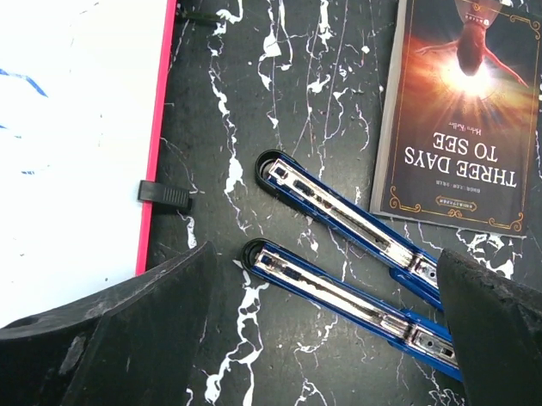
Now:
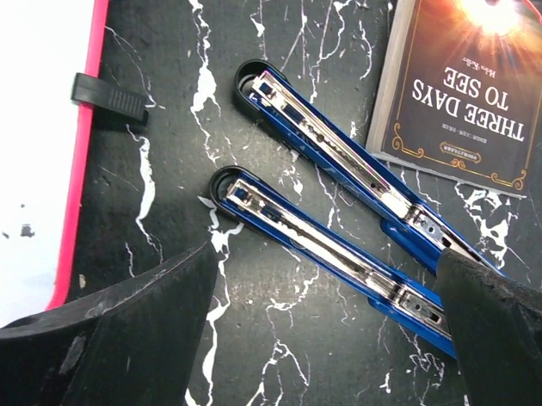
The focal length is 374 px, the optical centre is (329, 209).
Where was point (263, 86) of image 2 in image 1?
[278, 169]
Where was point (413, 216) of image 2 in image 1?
[414, 264]
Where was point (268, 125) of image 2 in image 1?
[285, 198]
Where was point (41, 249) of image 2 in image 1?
hidden
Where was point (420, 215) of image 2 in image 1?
[421, 263]
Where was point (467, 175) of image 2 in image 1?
[465, 223]
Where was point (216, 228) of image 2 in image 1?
[248, 285]
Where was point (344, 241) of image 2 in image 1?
[357, 291]
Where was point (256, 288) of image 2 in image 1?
[284, 334]
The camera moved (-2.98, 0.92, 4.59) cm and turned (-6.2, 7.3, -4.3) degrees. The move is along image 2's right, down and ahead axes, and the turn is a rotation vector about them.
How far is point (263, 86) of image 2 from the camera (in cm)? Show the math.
Match in image 1: (278, 169)
Lens distortion: small
Corrected for the turn = (278, 169) rotated by (6.2, -7.3, 4.3) degrees = (232, 120)
Shift in y = 120 - 86 = 34 px
Pixels from centre = 120 - 209 = -89 px
Depth = (focal length * move down - pixels from centre * move ahead) / shift = (374 * 0.92 - (-89) * 4.59) / 34 = (344.08 - (-408.51)) / 34 = 752.59 / 34 = 22.1 cm
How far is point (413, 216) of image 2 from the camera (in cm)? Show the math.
Match in image 1: (414, 264)
Lens distortion: small
Corrected for the turn = (414, 264) rotated by (6.2, -7.3, 4.3) degrees = (362, 227)
Shift in x = 362 - 413 = -51 px
Pixels from centre = 362 - 329 = 33 px
Depth = (focal length * move right - pixels from centre * move ahead) / shift = (374 * (-2.98) - 33 * 4.59) / (-51) = (-1114.52 - 151.47) / (-51) = -1265.99 / (-51) = 24.8 cm
